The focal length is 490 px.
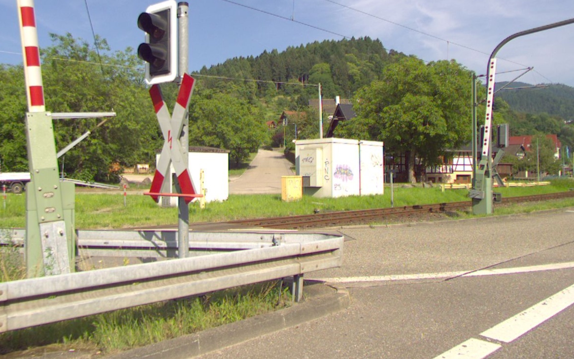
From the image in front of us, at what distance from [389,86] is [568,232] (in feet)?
128

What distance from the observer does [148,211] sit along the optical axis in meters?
16.3

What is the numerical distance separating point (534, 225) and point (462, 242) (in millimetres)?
4894

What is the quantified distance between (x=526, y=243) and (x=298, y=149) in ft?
56.5

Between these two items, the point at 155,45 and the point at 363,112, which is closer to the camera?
the point at 155,45

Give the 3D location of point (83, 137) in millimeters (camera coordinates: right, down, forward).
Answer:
(-2212, -433, 5062)

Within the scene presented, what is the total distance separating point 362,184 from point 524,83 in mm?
11428

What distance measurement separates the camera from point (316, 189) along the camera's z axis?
26.1 m

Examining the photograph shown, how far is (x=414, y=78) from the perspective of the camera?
45.5 metres

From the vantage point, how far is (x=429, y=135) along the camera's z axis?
49583 millimetres

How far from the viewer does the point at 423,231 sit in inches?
476

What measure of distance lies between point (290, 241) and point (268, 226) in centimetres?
317

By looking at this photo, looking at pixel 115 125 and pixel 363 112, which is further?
pixel 363 112

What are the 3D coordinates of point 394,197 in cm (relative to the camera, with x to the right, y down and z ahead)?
(552, 90, 2672)

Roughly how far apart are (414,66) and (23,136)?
3429 cm

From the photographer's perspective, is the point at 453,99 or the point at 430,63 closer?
the point at 453,99

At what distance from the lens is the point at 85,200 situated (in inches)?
805

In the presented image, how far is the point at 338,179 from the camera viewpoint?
2570 cm

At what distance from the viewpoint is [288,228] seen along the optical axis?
42.0 ft

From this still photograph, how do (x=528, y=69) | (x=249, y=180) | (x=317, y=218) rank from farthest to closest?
1. (x=249, y=180)
2. (x=528, y=69)
3. (x=317, y=218)

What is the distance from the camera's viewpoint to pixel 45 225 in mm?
11924

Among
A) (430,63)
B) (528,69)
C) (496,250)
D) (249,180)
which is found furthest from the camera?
(249,180)

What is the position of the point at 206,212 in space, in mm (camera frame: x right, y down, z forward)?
(-2772, 1094, 16571)
